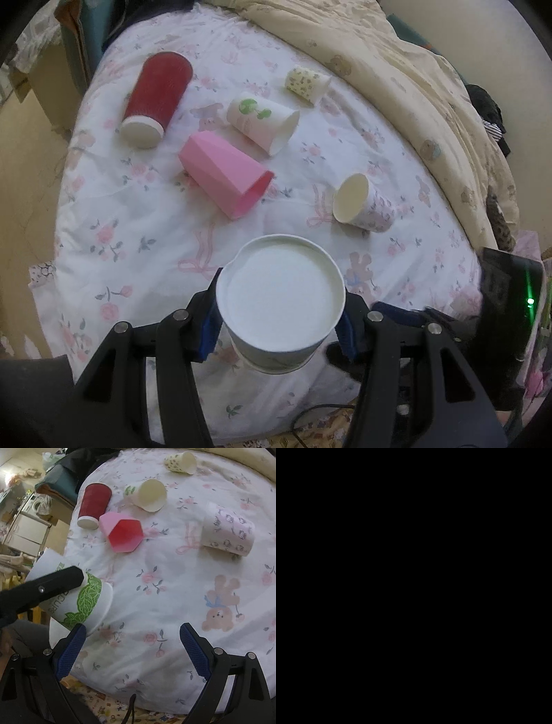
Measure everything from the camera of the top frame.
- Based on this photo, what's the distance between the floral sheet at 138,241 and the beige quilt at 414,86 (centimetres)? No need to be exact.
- 77 cm
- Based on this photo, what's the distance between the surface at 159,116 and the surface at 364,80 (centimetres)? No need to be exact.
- 43 cm
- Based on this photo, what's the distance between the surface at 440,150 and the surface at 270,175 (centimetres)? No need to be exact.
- 41 cm
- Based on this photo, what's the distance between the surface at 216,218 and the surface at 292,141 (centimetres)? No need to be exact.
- 17 cm
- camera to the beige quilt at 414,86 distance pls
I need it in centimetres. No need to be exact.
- 46 cm
